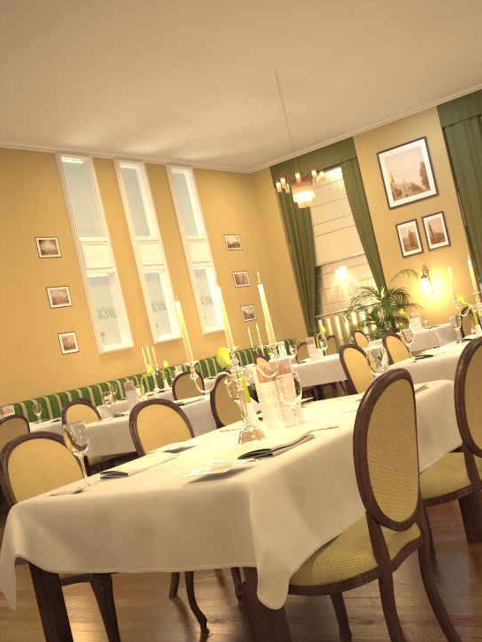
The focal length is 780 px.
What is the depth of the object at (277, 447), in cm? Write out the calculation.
Opposite edges: (238, 459), (313, 432)
Physical size ≈ 26.7 cm
Size in the image = √((313 - 238)² + (459 - 432)²) = 80 px
Depth = focal length · physical size / size in the image = 780 · 26.7 / 80 = 260.3 cm
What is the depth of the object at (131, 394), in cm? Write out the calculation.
Opposite edges: (126, 381), (131, 409)
Physical size ≈ 24.2 cm
Size in the image = √((131 - 126)² + (409 - 381)²) = 28 px
Depth = focal length · physical size / size in the image = 780 · 24.2 / 28 = 674.1 cm
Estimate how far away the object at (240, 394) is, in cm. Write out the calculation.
Opposite edges: (218, 350), (248, 442)
Physical size ≈ 40.1 cm
Size in the image = √((248 - 218)² + (442 - 350)²) = 97 px
Depth = focal length · physical size / size in the image = 780 · 40.1 / 97 = 322.5 cm
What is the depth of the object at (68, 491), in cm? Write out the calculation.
Opposite edges: (49, 496), (86, 487)
Physical size ≈ 13.1 cm
Size in the image = √((86 - 49)² + (496 - 487)²) = 38 px
Depth = focal length · physical size / size in the image = 780 · 13.1 / 38 = 268.9 cm
